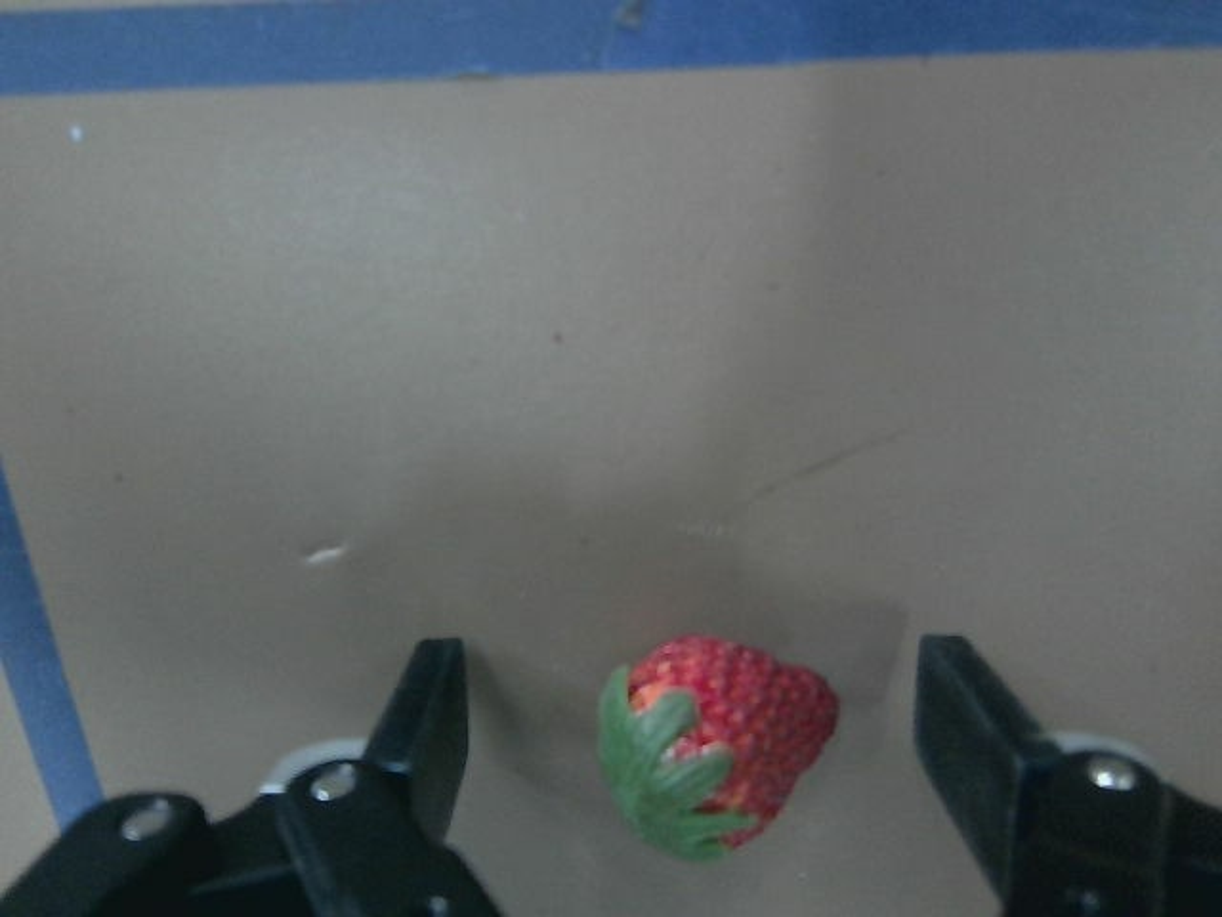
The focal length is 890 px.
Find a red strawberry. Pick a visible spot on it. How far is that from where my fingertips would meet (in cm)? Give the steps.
Where the fingertips would meet: pixel (690, 672), depth: about 15.9 cm
Red strawberry: pixel (711, 730), depth: about 13.5 cm
Ahead = object depth - fingertip depth = 13.5 - 15.9 = -2.4 cm
Right of the fingertips: about 0.1 cm
Down from the fingertips: about 0.3 cm
Straight-line distance = sqrt(ahead^2 + right^2 + down^2) = sqrt((-2.4)^2 + 0.1^2 + 0.3^2) = 2.4 cm
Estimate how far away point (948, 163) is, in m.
0.121
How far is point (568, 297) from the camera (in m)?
0.125
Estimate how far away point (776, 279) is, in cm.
12.5
